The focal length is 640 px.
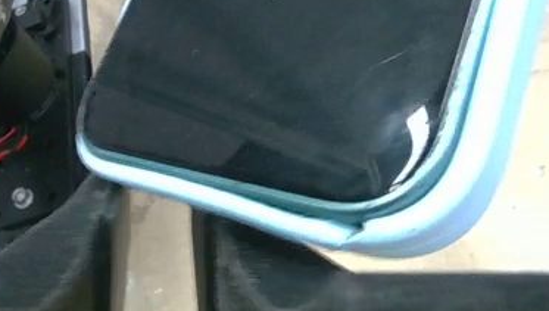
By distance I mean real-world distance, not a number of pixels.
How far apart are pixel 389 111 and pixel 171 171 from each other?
0.035m

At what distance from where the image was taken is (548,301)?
3.7 centimetres

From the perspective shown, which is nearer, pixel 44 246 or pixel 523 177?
pixel 44 246

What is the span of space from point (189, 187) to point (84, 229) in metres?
0.017

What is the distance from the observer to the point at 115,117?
0.110 m

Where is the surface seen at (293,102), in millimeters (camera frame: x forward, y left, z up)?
(91, -2, 8)

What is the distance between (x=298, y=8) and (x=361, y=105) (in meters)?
0.021

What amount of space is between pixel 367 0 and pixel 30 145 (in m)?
0.361

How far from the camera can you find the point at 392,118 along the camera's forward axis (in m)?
0.081

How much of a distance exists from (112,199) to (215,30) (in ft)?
0.113

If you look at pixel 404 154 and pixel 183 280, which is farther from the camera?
pixel 183 280

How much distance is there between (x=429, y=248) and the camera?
0.260 feet

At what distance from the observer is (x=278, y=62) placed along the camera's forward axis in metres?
0.095

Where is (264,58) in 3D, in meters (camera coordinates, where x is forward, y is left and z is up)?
(0.097, 0.002, 0.015)

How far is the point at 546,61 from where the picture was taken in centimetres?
35.7

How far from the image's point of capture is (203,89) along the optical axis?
3.99 inches

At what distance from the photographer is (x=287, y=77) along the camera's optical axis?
93 mm

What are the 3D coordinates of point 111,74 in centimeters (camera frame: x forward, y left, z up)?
(11.5, 3.0, 1.5)

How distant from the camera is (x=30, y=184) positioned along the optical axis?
0.391 m

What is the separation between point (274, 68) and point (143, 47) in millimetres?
30
